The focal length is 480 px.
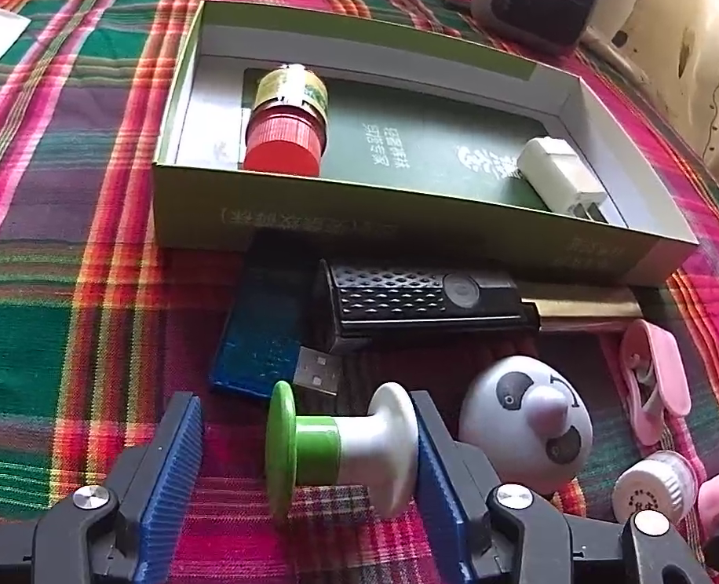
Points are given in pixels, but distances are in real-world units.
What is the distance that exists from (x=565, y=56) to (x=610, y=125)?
0.771 feet

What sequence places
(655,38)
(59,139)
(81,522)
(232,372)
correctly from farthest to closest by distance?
(655,38), (59,139), (232,372), (81,522)

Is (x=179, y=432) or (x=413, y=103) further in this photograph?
(x=413, y=103)

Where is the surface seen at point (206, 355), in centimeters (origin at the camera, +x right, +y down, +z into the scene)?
(-4.4, 1.9, 13.5)

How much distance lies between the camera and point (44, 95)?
18.5cm

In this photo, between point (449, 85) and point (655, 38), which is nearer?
point (449, 85)

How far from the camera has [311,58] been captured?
9.63 inches

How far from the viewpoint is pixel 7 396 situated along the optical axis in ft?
0.35

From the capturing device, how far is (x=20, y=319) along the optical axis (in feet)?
0.40

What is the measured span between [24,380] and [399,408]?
0.342 feet

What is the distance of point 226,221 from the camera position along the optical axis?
0.15 m

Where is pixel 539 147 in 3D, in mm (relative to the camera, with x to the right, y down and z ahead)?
(92, -71, 224)

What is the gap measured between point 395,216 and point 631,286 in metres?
0.14

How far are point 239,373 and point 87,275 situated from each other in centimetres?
6.4

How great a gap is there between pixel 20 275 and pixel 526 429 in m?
0.17

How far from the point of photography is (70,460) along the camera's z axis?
0.344ft

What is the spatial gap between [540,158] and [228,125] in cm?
15.1

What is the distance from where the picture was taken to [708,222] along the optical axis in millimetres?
298

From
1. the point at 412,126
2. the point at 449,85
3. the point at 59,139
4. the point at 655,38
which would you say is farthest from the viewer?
the point at 655,38

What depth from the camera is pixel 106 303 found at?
5.30 inches

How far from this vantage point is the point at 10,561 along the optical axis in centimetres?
5.6

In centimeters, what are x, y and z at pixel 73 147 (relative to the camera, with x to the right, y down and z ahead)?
(-11.9, -6.1, 17.0)

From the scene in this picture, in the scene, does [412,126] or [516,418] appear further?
[412,126]
